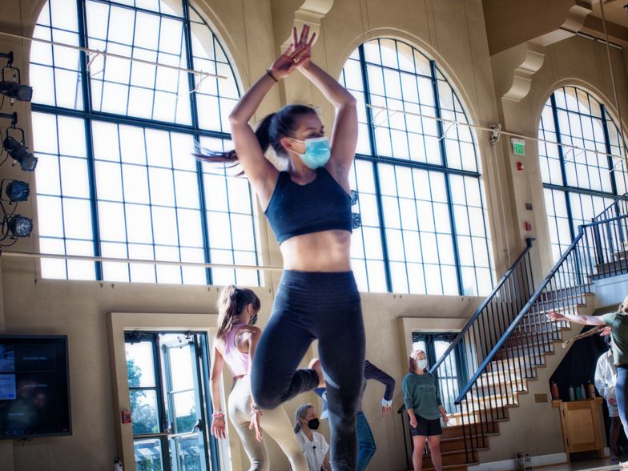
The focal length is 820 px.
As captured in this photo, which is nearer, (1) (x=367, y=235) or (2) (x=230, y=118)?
(2) (x=230, y=118)

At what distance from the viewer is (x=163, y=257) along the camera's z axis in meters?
8.99

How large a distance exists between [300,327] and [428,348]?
898cm

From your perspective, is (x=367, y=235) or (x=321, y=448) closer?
(x=321, y=448)

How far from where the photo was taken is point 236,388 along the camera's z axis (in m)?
4.37

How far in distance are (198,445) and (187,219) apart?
250 cm

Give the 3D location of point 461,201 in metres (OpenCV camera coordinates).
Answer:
(2.20, -0.51, 12.25)

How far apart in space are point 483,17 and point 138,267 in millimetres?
7564

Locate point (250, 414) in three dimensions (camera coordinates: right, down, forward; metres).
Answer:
(-0.33, 0.92, 4.24)

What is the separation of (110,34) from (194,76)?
3.59 ft

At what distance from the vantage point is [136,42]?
9454mm

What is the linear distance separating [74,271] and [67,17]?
2777 mm

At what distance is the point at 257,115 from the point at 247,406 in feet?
20.8

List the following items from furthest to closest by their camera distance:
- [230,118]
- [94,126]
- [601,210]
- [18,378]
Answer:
[601,210] → [94,126] → [18,378] → [230,118]

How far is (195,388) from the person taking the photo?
353 inches

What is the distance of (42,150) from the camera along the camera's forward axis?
27.4ft

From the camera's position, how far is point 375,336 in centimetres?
1031

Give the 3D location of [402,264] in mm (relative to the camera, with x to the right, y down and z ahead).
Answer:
(1211, 400, 11239)

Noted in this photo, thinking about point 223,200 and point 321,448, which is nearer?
point 321,448

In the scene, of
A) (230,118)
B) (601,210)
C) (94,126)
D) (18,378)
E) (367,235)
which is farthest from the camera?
(601,210)

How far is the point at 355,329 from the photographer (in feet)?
8.35

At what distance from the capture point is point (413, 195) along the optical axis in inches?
461

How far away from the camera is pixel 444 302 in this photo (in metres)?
11.4
